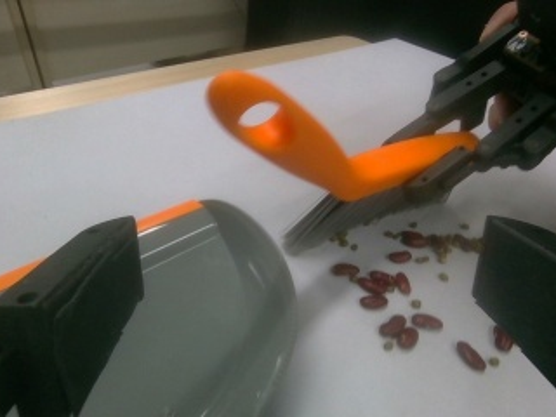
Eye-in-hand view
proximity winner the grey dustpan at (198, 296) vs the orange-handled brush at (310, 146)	The orange-handled brush.
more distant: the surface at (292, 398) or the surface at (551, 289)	The surface at (292, 398).
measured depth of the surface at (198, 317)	194 mm.
